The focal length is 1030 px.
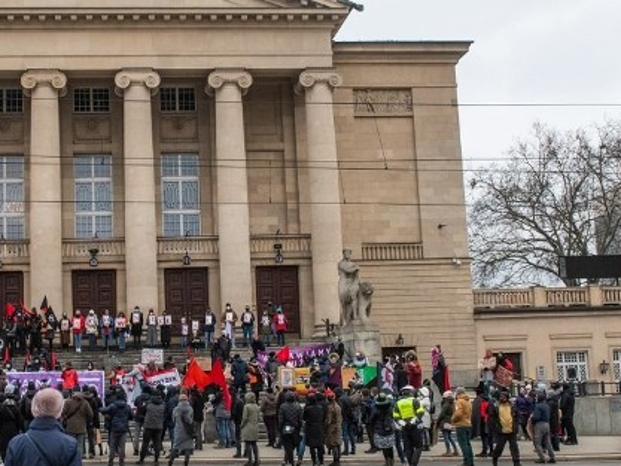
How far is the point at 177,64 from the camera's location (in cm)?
4236

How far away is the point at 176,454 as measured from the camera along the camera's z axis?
67.0 ft

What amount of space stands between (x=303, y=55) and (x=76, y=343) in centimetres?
1591

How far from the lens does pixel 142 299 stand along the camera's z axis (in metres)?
39.5

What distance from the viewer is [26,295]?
41530mm

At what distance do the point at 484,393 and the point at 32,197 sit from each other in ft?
71.7

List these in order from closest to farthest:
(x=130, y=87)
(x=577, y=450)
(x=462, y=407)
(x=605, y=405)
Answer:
(x=462, y=407) → (x=577, y=450) → (x=605, y=405) → (x=130, y=87)

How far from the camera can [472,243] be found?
59.3 metres

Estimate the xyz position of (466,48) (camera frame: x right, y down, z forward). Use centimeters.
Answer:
(690, -821, 4731)

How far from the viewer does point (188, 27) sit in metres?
42.8

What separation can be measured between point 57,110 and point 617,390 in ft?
83.4

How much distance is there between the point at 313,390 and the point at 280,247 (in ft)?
72.2

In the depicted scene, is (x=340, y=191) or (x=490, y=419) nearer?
(x=490, y=419)

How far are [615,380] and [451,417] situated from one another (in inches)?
906

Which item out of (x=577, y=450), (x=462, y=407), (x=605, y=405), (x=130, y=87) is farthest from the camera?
(x=130, y=87)

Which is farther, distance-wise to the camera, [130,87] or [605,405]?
[130,87]

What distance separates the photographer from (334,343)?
35501 mm

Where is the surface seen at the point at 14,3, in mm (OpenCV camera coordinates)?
(-11955, -9284, 41117)

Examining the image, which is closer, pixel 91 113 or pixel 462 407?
pixel 462 407

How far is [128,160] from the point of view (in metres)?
40.7

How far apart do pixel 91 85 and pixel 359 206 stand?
12.7 meters

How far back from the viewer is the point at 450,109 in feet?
153

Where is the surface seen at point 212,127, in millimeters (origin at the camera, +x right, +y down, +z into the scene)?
(-4324, -4644, 45353)
